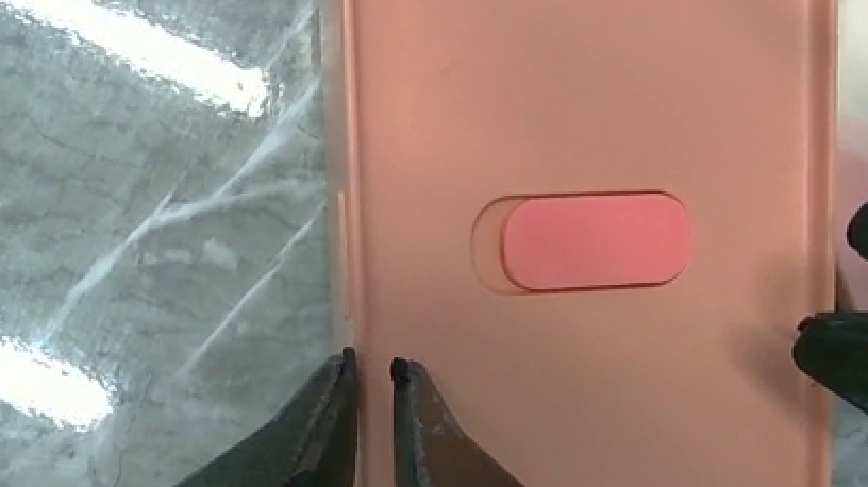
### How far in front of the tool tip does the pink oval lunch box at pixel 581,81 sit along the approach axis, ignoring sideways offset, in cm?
5.1 cm

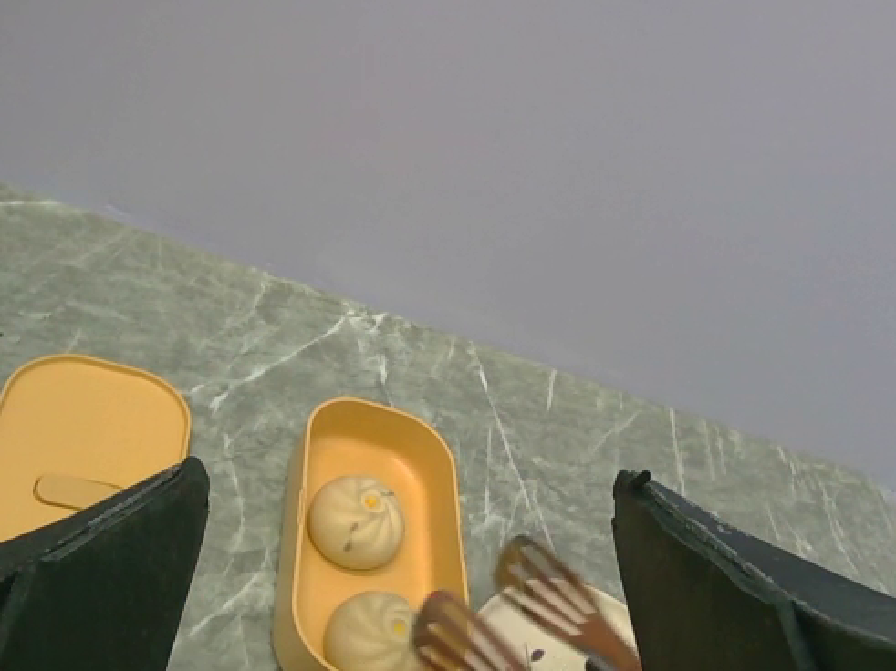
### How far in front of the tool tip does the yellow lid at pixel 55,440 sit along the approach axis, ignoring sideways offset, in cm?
14.8 cm

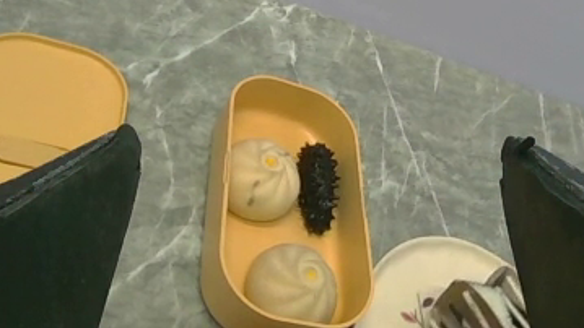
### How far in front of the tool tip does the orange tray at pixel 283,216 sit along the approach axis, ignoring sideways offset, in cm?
12.4 cm

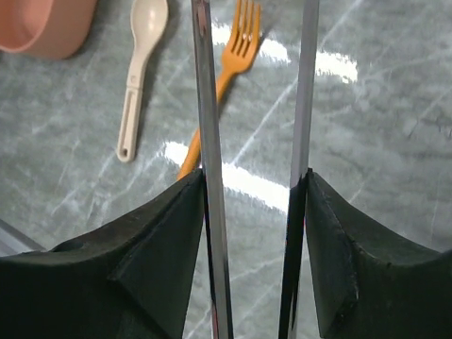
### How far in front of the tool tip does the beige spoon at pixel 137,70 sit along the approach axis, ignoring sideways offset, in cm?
12.9 cm

